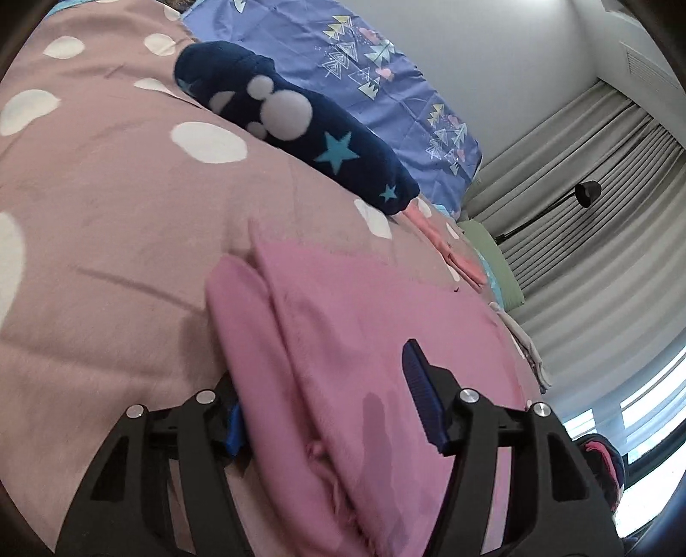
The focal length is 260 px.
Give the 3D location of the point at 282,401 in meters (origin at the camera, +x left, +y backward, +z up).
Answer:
(0.022, -0.091, -0.046)

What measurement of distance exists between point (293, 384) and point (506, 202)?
1693mm

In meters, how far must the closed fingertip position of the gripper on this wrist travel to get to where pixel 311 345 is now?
0.023

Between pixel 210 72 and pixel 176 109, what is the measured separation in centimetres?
7.8

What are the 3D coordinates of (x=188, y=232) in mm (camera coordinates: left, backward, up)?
(78, -118, 23)

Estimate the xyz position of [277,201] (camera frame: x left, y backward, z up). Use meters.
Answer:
(0.047, -0.186, 0.057)

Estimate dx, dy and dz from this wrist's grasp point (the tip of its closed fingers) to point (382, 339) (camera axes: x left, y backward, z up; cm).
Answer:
(-2.6, -2.9, -0.3)

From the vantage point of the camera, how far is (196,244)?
118mm

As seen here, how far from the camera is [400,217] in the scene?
430 millimetres

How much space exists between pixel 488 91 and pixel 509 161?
521mm

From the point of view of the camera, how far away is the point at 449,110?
3.234 feet

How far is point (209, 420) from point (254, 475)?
1.27 inches

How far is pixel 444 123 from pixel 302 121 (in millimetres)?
1066

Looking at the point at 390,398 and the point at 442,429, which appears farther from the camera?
the point at 390,398

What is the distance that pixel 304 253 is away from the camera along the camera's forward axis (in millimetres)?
161

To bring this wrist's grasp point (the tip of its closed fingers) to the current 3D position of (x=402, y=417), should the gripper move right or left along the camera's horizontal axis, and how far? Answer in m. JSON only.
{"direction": "right", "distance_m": 0.032}

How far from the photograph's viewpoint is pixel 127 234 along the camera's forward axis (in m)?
0.091

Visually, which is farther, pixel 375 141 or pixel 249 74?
pixel 375 141

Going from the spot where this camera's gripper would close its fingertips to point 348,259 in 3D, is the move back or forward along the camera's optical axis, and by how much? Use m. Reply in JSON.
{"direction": "forward", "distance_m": 0.068}

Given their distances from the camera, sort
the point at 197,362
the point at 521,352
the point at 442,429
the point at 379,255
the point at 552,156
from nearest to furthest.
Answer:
the point at 442,429 → the point at 197,362 → the point at 379,255 → the point at 521,352 → the point at 552,156

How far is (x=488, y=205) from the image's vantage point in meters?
1.439

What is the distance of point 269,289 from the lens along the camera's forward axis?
117 millimetres

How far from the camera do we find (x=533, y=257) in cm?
113.7

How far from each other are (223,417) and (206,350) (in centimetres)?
3.2

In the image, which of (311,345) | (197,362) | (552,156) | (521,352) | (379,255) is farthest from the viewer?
(552,156)

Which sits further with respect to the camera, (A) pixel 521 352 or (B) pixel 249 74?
(A) pixel 521 352

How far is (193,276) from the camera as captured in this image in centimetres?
10.8
